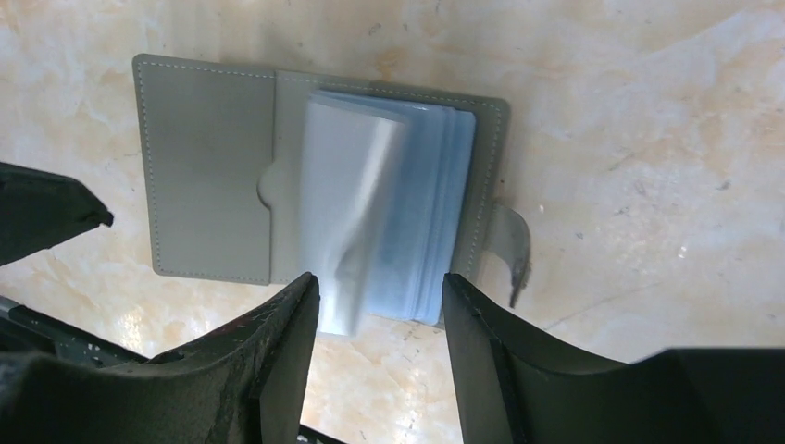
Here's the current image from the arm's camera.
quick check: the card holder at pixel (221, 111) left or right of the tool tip Hmm, left.
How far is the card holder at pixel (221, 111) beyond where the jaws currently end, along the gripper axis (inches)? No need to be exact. 3 inches in the pointing direction.
